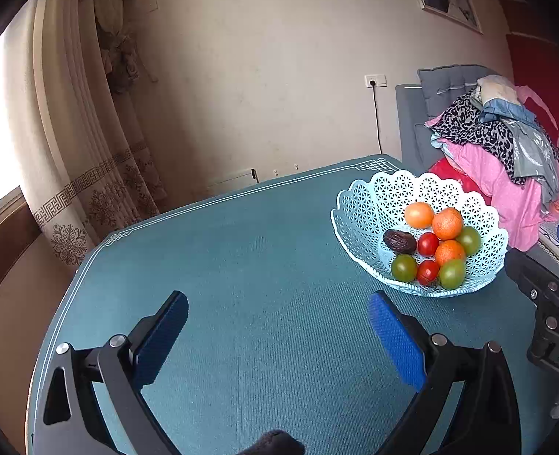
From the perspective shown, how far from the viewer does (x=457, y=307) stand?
167mm

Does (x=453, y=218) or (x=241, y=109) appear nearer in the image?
(x=453, y=218)

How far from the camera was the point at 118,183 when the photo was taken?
783mm

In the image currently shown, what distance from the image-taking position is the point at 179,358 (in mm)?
196

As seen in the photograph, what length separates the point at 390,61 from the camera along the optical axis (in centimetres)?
113.7

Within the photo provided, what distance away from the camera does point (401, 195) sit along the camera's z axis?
296mm

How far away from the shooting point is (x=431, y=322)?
16.7cm

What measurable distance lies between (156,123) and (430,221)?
4.697 ft

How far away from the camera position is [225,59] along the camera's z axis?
3.356 feet

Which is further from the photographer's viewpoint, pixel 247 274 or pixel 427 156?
pixel 427 156

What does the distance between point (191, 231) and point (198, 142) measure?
3.446 ft

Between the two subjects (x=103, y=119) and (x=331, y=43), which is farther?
(x=331, y=43)

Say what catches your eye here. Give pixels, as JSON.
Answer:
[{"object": "curtain", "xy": [77, 144]}]

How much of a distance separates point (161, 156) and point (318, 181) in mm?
1186

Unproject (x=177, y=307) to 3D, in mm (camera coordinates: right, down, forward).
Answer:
(-49, 39, 97)

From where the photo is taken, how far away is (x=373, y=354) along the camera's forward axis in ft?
0.539

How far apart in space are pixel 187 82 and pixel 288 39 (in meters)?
0.654

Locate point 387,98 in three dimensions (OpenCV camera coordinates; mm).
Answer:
(775, -925, 1290)
